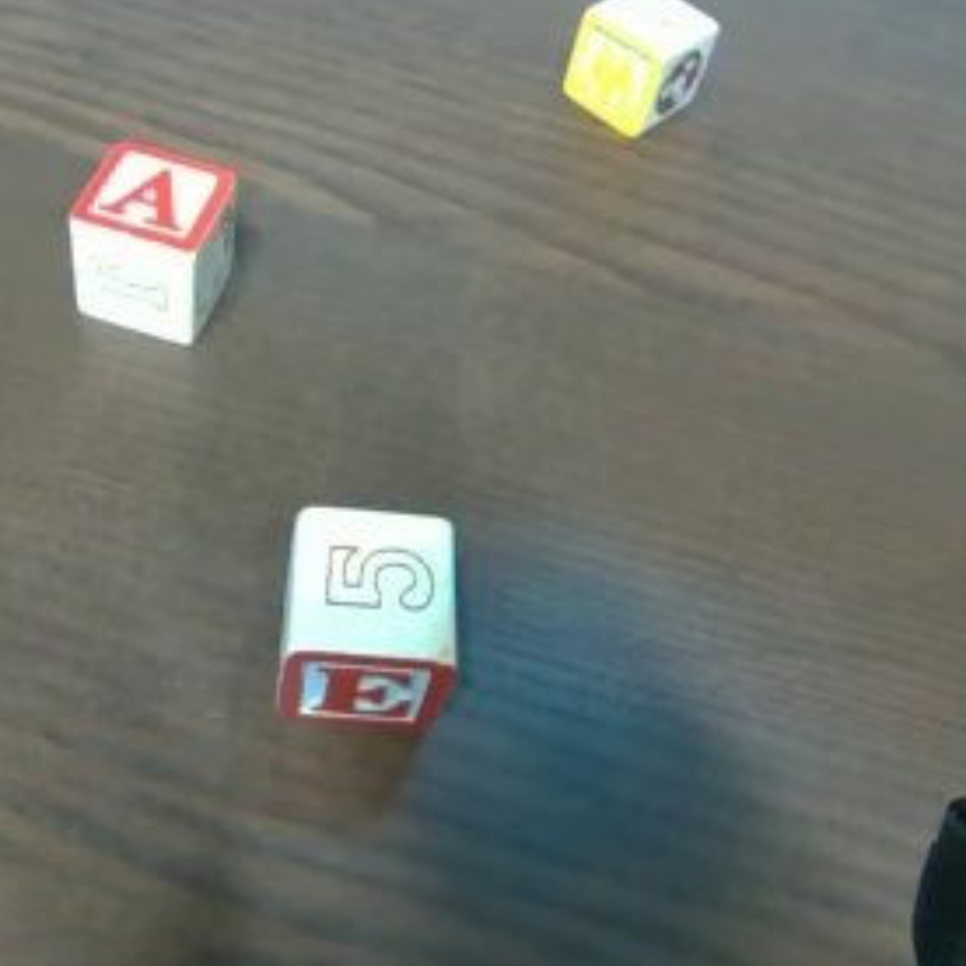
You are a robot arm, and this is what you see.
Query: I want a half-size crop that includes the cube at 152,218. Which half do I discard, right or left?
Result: Right.
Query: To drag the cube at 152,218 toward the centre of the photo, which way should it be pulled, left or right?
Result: Right.
